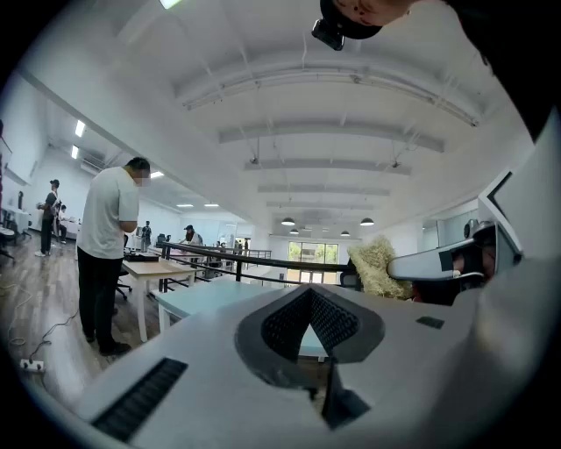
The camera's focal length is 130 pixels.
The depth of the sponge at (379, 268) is 0.143 meters.
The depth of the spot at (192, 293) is 0.769 meters.
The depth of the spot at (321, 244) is 7.221 meters.
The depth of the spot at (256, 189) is 6.080 meters.
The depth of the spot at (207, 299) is 0.732 meters.
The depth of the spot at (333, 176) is 4.582 meters.
